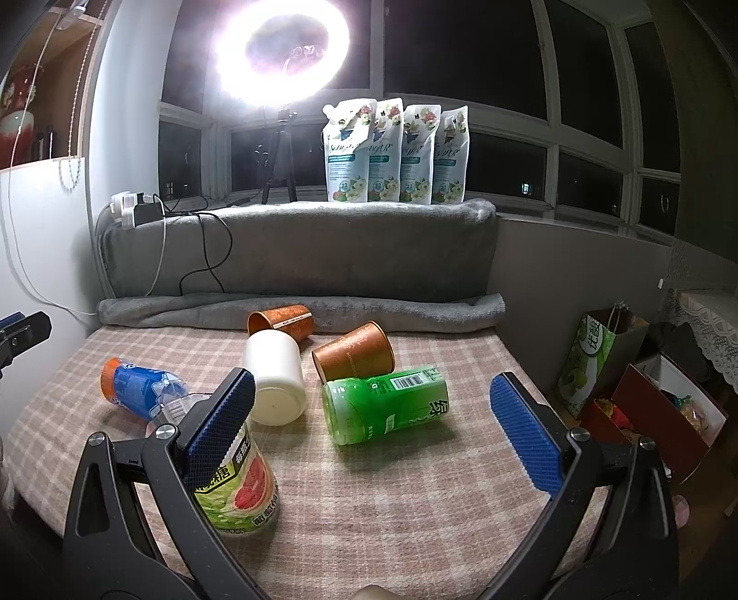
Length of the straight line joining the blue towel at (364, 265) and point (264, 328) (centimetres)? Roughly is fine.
not in frame

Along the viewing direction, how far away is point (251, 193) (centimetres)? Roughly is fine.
114

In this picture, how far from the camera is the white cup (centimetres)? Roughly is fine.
25

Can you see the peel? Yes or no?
no

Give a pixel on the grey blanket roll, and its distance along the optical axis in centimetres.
(369, 314), 44 centimeters

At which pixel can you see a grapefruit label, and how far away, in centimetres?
(240, 485), 13 centimeters

